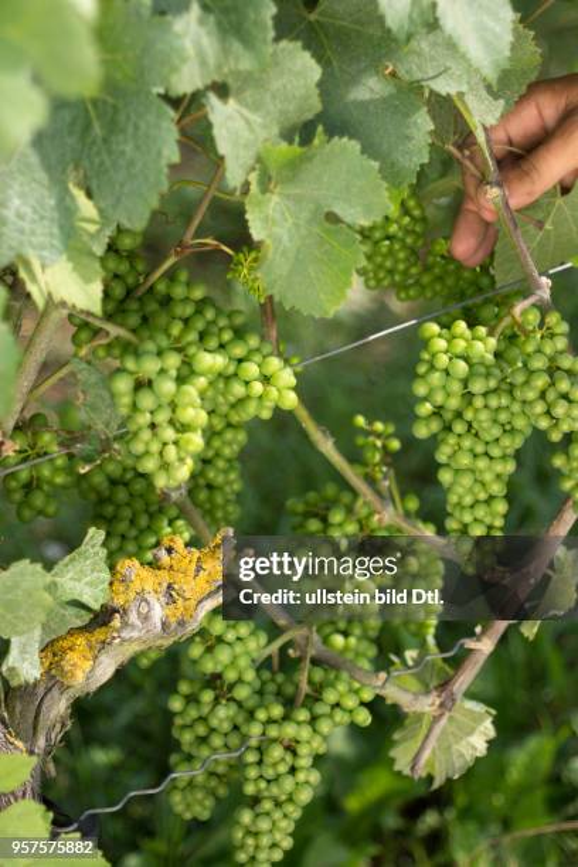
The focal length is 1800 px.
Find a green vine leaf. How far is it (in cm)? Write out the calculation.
Position in the image: (306, 224)
Endpoints: (301, 310), (323, 138)
Apparent size = sqrt((323 - 301)^2 + (310 - 138)^2) = 173 px
Physical size ≈ 10.0 cm
Depth = focal length * physical size / apparent size = 1800 * 10.0 / 173 = 104.0 cm
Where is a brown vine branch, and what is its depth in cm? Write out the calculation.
Position in the image: (186, 234)
Endpoints: (138, 296), (224, 163)
Apparent size = sqrt((224 - 138)^2 + (296 - 163)^2) = 158 px
Physical size ≈ 9.9 cm
Depth = focal length * physical size / apparent size = 1800 * 9.9 / 158 = 112.8 cm
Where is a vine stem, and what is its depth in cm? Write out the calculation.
Position in the image: (513, 225)
Endpoints: (483, 128), (543, 303)
Apparent size = sqrt((543 - 483)^2 + (303 - 128)^2) = 185 px
Physical size ≈ 12.6 cm
Depth = focal length * physical size / apparent size = 1800 * 12.6 / 185 = 122.6 cm
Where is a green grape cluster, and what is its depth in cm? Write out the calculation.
Position in the image: (183, 369)
Endpoints: (121, 233), (223, 468)
Apparent size = sqrt((223 - 121)^2 + (468 - 233)^2) = 256 px
Physical size ≈ 16.1 cm
Depth = focal length * physical size / apparent size = 1800 * 16.1 / 256 = 113.2 cm
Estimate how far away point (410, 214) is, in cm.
138.5
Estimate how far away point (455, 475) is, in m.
1.259
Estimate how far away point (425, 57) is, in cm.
106.4
